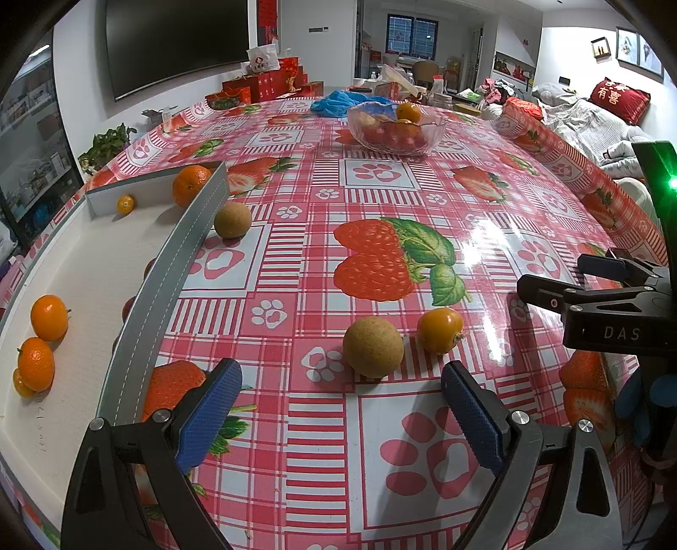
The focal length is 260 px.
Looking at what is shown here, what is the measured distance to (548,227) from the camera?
0.687ft

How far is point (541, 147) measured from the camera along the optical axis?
0.371 metres

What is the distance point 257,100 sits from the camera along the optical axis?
1.672m

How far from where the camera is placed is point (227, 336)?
0.129 m

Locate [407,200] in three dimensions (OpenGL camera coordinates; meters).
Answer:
(0.058, 0.078, -0.215)

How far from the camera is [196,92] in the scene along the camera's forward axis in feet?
5.170

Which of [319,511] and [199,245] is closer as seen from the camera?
[319,511]

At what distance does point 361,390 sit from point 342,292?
58 mm

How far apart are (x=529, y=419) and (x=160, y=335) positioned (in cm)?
17.4

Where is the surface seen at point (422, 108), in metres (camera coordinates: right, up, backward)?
(0.198, 0.440, -0.500)

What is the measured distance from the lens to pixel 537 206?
237mm

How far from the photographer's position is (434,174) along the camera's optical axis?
0.835 ft

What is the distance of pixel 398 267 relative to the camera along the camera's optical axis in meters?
0.162

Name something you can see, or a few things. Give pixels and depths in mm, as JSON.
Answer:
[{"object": "brown fruit", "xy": [372, 346], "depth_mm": 104}, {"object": "grey tray", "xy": [170, 270], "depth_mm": 130}, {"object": "orange fruit", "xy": [440, 324], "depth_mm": 113}]

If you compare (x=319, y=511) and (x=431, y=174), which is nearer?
(x=319, y=511)

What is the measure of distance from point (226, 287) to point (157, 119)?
6.770 ft

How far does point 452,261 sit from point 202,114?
64.0 centimetres

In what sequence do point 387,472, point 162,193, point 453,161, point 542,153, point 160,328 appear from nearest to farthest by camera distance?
point 387,472, point 160,328, point 162,193, point 453,161, point 542,153
